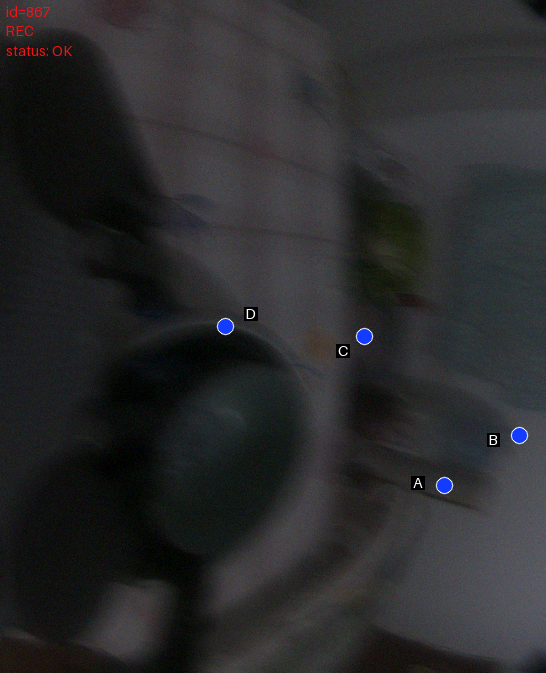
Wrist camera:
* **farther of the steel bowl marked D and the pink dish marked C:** pink dish
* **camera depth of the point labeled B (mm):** 1267
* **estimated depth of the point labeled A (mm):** 1507
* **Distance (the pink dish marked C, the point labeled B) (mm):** 1587
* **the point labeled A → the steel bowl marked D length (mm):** 1973
